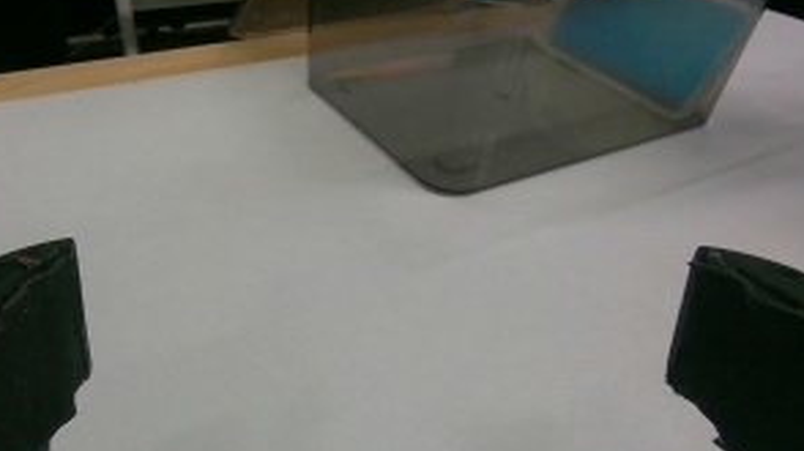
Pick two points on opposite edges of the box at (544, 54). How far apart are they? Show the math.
True size ~ 25.9 cm
Opposite edges: (310, 54), (742, 54)
Size in pixels = 742 - 310 = 432 px
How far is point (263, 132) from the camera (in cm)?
35.3
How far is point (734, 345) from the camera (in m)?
0.078
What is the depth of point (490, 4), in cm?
24.6
